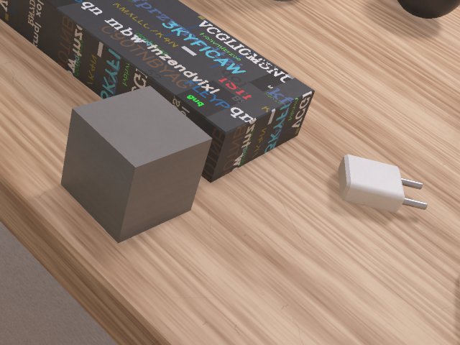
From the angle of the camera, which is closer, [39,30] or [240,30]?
[39,30]

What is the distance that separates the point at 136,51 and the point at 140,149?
109mm

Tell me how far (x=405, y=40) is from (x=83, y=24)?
0.302 m

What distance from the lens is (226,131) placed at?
1.291 feet

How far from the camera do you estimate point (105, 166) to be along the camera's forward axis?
348 millimetres

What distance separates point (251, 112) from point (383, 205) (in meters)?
0.095

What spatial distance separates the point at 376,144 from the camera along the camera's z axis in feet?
1.606

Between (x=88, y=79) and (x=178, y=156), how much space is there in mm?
128

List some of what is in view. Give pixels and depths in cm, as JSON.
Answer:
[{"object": "cube", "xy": [133, 161], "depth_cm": 33.4}]

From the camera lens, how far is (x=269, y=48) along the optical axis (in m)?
0.554

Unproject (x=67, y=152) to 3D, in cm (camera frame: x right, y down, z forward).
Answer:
(-8.1, -1.0, 36.8)

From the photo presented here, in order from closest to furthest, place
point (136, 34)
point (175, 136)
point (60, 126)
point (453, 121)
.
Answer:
1. point (175, 136)
2. point (60, 126)
3. point (136, 34)
4. point (453, 121)

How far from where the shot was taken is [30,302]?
1.359 m

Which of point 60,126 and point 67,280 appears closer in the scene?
point 67,280

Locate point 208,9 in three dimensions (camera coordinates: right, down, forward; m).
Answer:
(-0.017, -0.127, 0.578)

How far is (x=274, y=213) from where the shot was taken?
1.339 feet

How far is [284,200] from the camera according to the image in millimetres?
420

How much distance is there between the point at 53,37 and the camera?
45.8 centimetres
